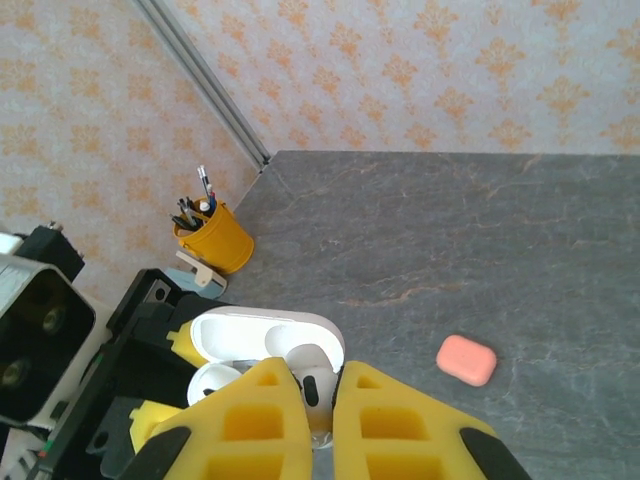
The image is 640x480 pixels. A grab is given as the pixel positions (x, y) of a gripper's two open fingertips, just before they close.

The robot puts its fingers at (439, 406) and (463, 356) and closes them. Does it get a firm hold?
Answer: No

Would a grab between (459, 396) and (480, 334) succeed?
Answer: Yes

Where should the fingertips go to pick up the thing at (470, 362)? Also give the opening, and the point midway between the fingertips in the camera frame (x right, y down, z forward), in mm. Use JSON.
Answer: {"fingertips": [[454, 388], [479, 338]], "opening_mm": 65, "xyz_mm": [161, 141, 436]}

